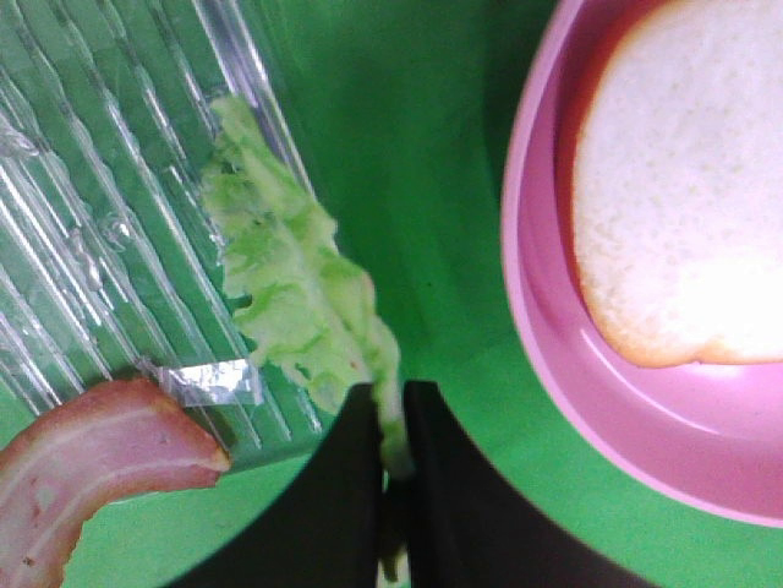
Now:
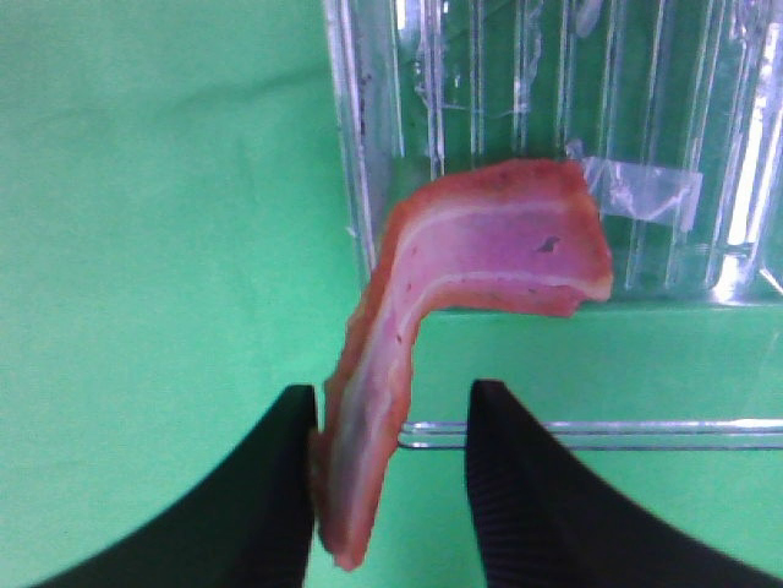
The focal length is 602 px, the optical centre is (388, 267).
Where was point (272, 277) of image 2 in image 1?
out of view
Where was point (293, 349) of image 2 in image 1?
hidden
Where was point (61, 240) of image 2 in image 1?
out of view
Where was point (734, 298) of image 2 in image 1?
hidden
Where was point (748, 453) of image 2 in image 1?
hidden
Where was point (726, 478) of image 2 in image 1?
hidden
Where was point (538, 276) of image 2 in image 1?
[170, 461]
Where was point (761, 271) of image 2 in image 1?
hidden
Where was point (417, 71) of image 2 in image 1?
out of view
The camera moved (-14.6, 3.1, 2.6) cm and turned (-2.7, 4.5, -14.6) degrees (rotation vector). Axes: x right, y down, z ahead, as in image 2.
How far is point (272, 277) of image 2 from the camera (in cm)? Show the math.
In image 1: out of view, so can't triangulate
Estimated depth ≈ 19.2 cm
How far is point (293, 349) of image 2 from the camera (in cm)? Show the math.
In image 1: hidden, so can't triangulate
Estimated depth ≈ 20.5 cm
